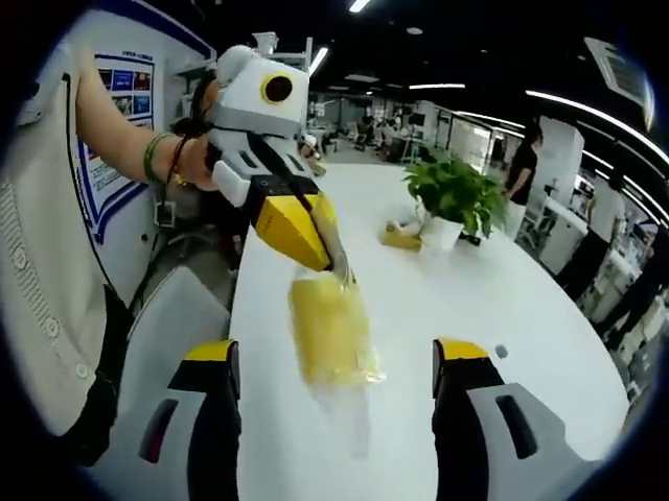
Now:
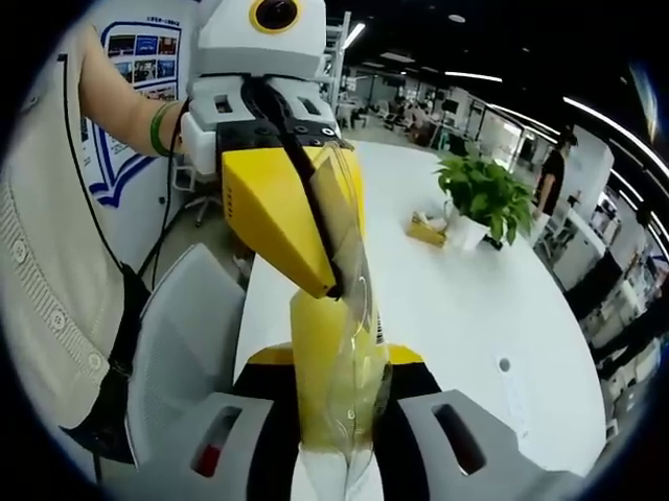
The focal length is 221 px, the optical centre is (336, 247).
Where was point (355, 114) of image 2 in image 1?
[326, 139]
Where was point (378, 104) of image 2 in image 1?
[348, 127]
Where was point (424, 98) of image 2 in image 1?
[392, 115]
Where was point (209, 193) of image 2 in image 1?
[188, 229]
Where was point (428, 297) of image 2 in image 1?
[410, 298]
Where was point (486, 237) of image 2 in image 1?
[462, 235]
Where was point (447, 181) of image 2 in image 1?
[417, 187]
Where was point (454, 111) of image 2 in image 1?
[421, 123]
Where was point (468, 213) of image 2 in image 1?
[439, 212]
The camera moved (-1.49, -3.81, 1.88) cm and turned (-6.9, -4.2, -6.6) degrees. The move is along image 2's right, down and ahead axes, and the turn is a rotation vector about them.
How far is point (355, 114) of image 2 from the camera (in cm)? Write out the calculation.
Match in image 1: (326, 139)
Lens distortion: too large to triangulate
Depth by eye ≈ 477.6 cm
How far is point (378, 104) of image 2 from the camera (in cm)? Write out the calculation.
Match in image 1: (348, 127)
Lens distortion: too large to triangulate
Depth by eye ≈ 499.6 cm
